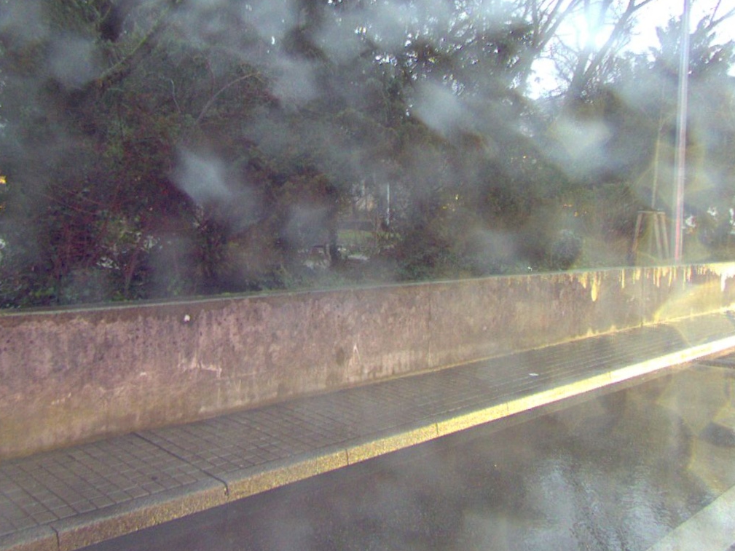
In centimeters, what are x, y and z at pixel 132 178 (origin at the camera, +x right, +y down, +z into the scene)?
(-208, -83, 618)

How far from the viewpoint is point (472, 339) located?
25.1 feet

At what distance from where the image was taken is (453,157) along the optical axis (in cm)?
996

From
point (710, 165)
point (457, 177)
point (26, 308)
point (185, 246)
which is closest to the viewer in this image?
point (26, 308)

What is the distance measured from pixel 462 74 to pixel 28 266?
248 inches

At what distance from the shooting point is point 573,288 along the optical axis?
934 centimetres

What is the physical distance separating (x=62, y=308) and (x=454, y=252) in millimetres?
5324

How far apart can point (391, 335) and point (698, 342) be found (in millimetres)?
4965

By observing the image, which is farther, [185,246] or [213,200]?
[185,246]

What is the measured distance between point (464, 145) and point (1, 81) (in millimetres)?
5227

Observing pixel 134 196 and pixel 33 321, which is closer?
pixel 33 321

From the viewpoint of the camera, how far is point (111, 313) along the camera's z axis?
20.8ft

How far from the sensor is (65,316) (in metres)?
5.93

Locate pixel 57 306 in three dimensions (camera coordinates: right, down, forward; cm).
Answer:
(-264, 27, 587)

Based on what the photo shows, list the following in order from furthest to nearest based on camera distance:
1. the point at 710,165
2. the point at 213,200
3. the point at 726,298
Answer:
the point at 710,165 → the point at 726,298 → the point at 213,200

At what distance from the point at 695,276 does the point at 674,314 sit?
0.96m

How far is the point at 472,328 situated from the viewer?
760 centimetres

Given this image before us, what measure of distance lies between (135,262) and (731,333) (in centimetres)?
815

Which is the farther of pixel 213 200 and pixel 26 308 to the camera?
pixel 213 200

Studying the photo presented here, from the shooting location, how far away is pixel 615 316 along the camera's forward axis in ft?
33.3

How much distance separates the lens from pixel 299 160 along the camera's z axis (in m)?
7.18

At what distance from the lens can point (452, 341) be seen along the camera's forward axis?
738 centimetres

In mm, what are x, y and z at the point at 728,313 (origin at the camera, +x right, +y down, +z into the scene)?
(5692, 547, 12901)
